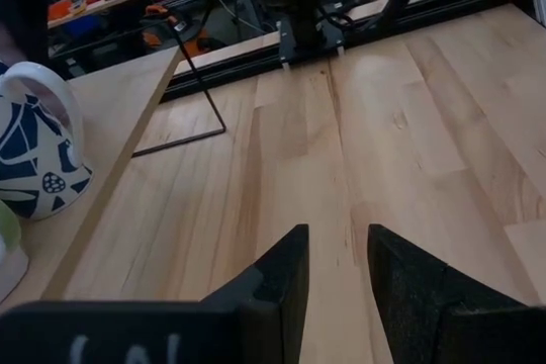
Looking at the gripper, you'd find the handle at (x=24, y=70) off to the left in this shot.
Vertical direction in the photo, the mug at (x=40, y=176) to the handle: up.
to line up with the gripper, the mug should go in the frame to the right.
